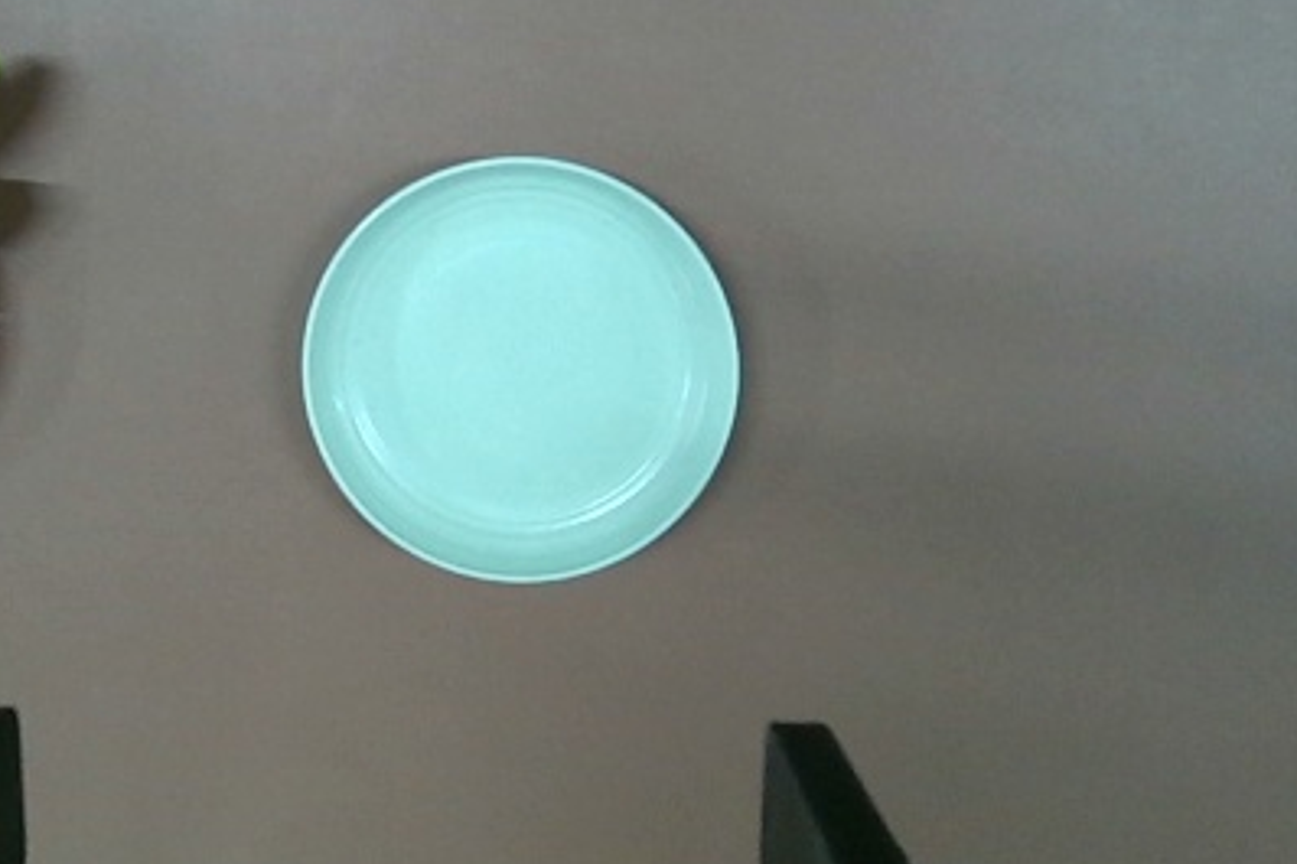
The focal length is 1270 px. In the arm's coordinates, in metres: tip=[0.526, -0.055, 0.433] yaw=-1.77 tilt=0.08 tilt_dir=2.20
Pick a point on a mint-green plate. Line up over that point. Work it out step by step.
Mint-green plate: at (516, 340)
Where the gripper would land: (502, 310)
Error right in the image ≈ 0.006 m
Error up in the image ≈ -0.014 m
Image right, in the arm's axes = (cos(yaw), sin(yaw)) = (cos(-1.77), sin(-1.77)) = (-0.198, -0.980)
Image up, in the arm's axes = (-sin(yaw), cos(yaw)) = (0.980, -0.198)
Move = error right × image right + error up × image up = 0.006 × (-0.198, -0.980) + (-0.014) × (0.980, -0.198) = (-0.015, -0.003) m
New position = tip + move = (0.526, -0.055) + (-0.015, -0.003) = (0.511, -0.058) m
Length of the move = √((-0.015)² + (-0.003)²) = 0.015 m
Already lined up (within 0.02 m)? 0.015 < 0.02, so yes
